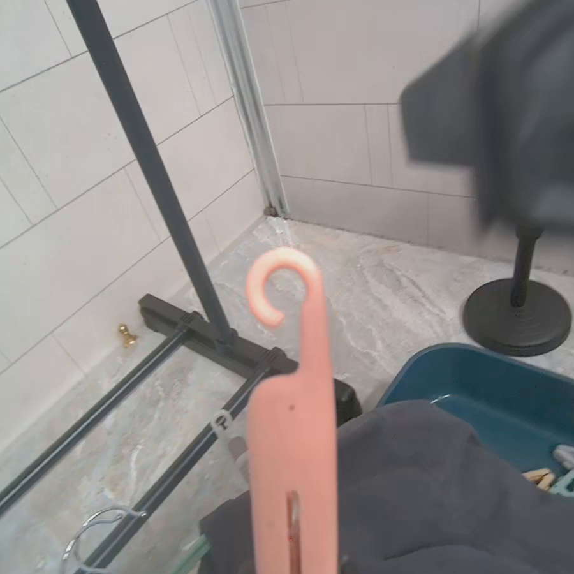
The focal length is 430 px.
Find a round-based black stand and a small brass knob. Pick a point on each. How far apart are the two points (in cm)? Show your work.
Round-based black stand: pixel (517, 319), depth ~ 48.4 cm
Small brass knob: pixel (124, 332), depth ~ 64.4 cm
Offset across the image ~ 51.0 cm
Depth offset = 64.4 - 48.4 = 16.0 cm
Total distance = sqrt(offset across the image**2 + depth offset**2) = sqrt(51.0**2 + 16.0**2) = 53.5 cm
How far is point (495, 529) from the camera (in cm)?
24.3
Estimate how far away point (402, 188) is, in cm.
66.6
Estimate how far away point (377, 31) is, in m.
0.55
